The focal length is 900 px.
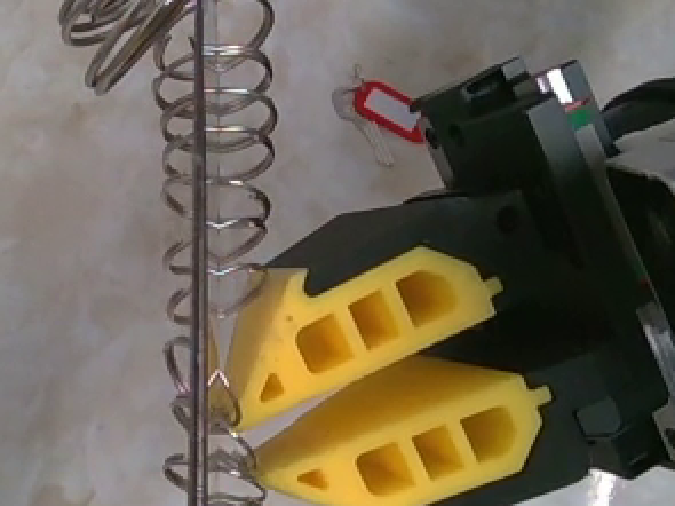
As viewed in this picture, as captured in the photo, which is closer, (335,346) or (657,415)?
(335,346)

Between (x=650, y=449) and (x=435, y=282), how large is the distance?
0.070 metres

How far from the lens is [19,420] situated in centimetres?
41.3

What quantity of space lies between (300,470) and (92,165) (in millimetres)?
318

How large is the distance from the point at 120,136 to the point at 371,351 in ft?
1.069

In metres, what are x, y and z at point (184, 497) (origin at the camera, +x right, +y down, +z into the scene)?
(-0.071, 0.114, 0.411)

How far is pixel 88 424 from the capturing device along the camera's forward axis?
1.368 ft

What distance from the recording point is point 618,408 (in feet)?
0.652

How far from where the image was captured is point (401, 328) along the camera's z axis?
18.9cm

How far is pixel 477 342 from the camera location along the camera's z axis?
0.215 m

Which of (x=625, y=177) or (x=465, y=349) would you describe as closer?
(x=625, y=177)

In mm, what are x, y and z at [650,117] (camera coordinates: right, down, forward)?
(73, -32, 227)

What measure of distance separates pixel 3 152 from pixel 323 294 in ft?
1.099

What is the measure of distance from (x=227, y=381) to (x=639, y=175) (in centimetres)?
9.4

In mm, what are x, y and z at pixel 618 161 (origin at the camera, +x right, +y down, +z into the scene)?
(47, -15, 162)

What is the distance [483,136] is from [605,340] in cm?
5.0

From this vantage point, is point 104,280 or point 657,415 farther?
point 104,280

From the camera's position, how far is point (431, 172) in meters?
0.497

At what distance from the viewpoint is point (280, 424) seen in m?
0.407

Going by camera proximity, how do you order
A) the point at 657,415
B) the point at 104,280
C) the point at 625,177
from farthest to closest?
the point at 104,280, the point at 657,415, the point at 625,177

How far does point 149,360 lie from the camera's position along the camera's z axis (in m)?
0.434

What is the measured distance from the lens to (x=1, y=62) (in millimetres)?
486

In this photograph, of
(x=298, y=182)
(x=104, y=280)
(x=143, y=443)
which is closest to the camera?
(x=143, y=443)
